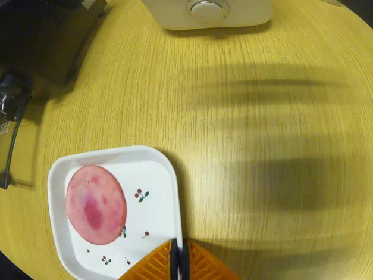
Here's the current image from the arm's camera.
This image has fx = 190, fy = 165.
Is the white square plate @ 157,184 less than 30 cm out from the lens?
Yes
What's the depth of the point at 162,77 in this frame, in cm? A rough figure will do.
18
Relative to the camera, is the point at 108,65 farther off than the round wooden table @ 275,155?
Yes
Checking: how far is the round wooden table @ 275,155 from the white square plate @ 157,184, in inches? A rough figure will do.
4
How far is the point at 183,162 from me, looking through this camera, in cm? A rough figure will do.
15
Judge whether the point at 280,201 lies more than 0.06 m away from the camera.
Yes
